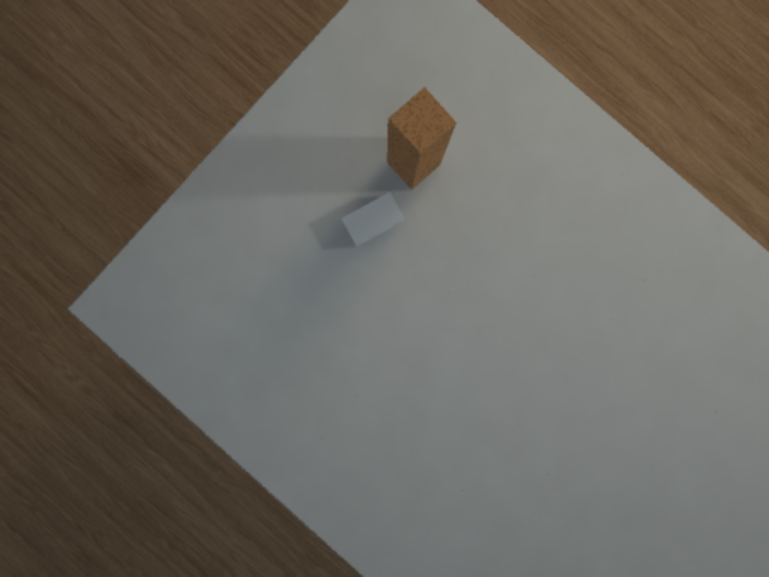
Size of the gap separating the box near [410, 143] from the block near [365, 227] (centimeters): 3.3
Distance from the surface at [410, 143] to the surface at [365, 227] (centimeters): 19.8
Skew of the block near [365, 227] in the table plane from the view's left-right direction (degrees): 29
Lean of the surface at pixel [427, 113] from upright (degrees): 90
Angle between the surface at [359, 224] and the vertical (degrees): 90
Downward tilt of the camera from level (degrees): 87
